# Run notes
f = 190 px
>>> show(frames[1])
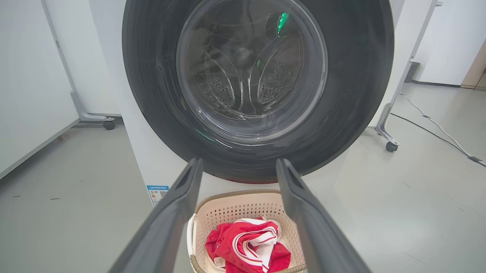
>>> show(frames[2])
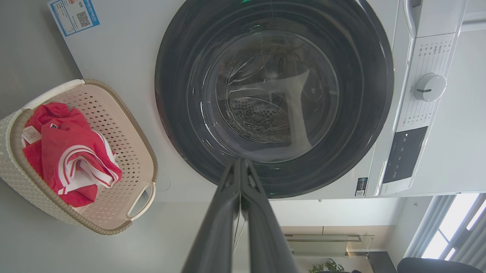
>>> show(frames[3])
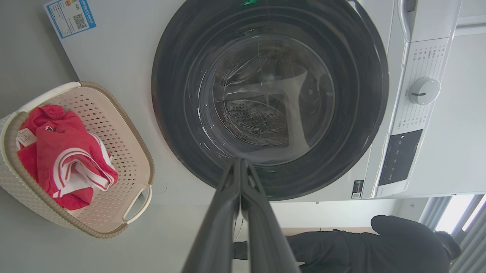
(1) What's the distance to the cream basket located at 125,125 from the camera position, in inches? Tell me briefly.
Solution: Close to 15.9 inches.
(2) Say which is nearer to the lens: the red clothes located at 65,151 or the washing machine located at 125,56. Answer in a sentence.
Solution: The red clothes sit closer.
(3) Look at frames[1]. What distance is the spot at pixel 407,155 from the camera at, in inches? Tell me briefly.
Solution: Close to 38.7 inches.
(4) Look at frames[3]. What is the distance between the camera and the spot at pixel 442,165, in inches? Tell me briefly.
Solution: Roughly 17.0 inches.
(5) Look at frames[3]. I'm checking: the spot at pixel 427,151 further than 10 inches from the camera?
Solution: Yes.
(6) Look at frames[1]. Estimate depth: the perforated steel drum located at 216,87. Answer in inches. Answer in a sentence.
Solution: I'd say 16.8 inches.
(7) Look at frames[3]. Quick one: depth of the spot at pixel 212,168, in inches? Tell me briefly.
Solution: Approximately 17.6 inches.
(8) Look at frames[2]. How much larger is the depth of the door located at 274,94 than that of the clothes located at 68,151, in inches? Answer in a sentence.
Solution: I'd say 4.5 inches.
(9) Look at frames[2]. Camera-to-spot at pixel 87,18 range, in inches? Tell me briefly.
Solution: About 13.4 inches.
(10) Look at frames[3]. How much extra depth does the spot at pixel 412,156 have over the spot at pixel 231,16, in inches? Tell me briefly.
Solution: Roughly 4.1 inches.
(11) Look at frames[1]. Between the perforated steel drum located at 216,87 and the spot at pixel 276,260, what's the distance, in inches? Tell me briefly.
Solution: 17.5 inches or so.
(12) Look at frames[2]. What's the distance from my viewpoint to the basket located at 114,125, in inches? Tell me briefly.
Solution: Approximately 15.8 inches.
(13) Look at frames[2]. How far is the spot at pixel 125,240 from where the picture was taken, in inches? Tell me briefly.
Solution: 21.0 inches.
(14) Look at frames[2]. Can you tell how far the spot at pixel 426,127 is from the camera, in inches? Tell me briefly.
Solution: Close to 15.1 inches.
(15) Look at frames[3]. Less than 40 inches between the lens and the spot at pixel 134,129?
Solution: Yes.
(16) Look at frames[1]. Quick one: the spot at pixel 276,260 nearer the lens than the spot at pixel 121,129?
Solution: Yes.
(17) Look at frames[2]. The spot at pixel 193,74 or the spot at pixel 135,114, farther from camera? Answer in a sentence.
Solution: I think the spot at pixel 135,114.
